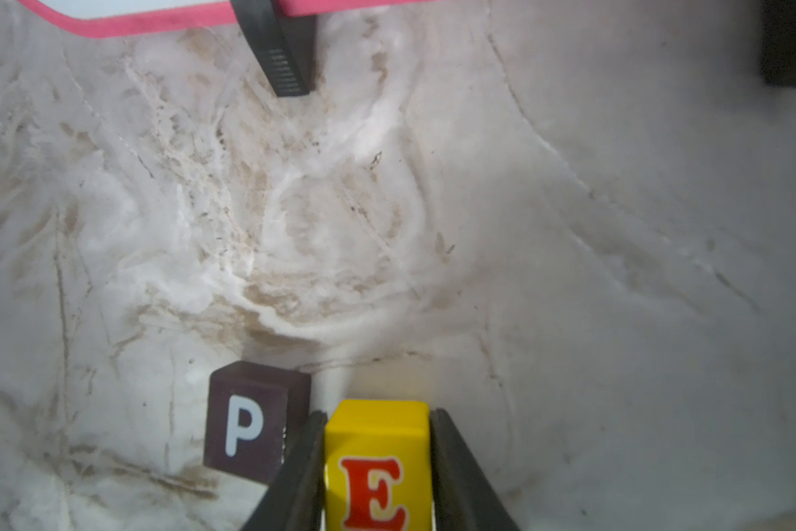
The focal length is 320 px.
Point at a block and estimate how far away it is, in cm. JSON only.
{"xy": [378, 481], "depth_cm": 7.4}
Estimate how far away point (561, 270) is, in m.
0.092
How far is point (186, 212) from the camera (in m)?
0.128
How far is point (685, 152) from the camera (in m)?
0.085
